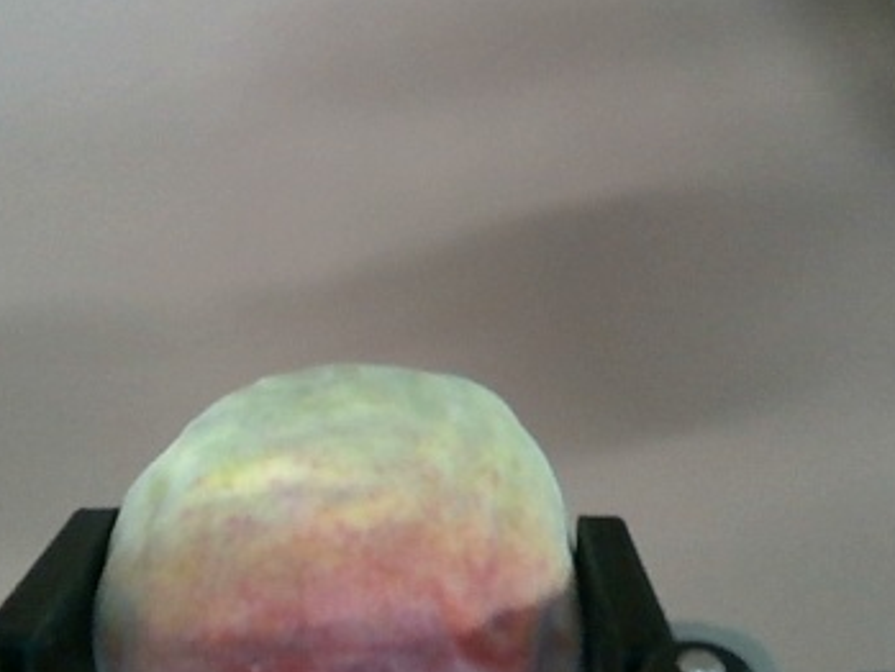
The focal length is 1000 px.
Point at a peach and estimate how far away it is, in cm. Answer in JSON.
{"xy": [342, 560], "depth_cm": 11.8}
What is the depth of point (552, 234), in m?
0.29
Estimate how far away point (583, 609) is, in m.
0.14
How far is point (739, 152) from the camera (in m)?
0.29
